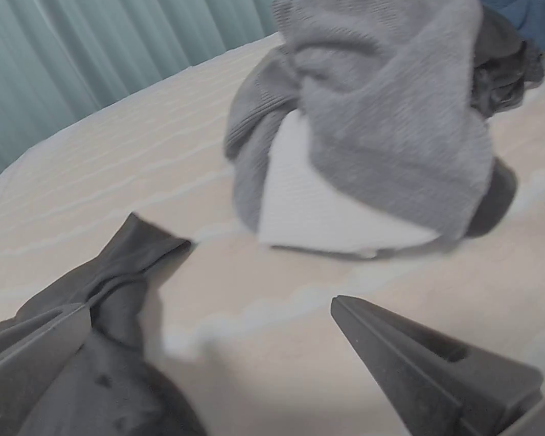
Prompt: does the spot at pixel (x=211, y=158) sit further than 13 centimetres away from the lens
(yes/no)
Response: yes

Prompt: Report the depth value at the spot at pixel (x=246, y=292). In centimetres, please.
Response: 15.5 centimetres

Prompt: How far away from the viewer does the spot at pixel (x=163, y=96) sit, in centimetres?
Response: 63.1 centimetres

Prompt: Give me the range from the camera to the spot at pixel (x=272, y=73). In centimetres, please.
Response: 20.0 centimetres

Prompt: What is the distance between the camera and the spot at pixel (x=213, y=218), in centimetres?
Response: 20.8 centimetres

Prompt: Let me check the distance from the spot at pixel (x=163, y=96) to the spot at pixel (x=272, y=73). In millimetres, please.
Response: 564 millimetres

